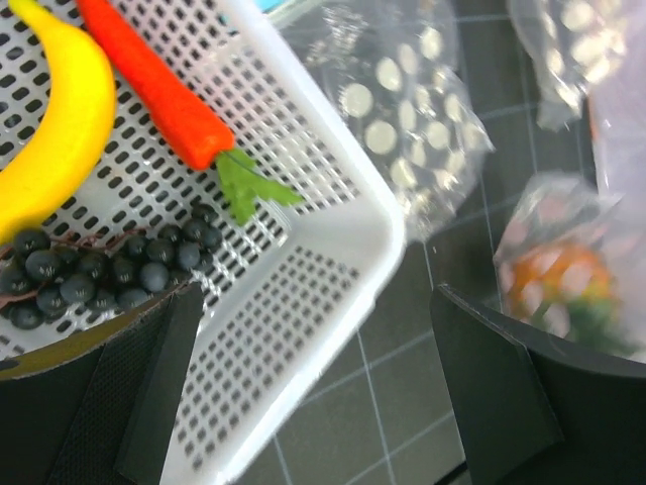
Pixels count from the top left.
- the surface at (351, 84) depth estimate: 362 mm.
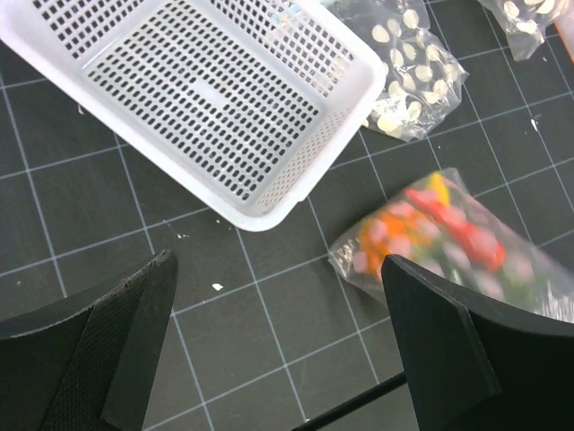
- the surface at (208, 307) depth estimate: 424 mm.
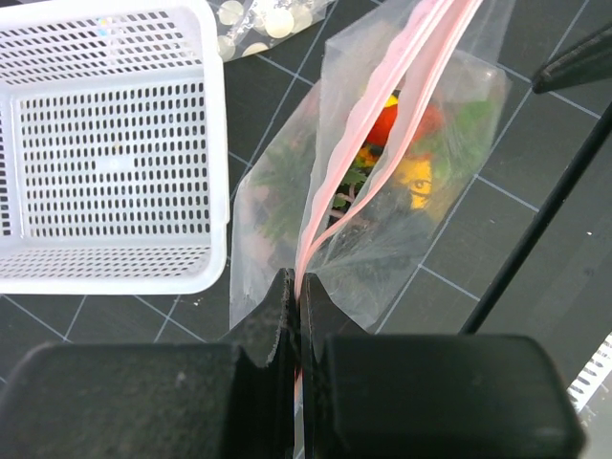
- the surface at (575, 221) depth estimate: 368 mm.
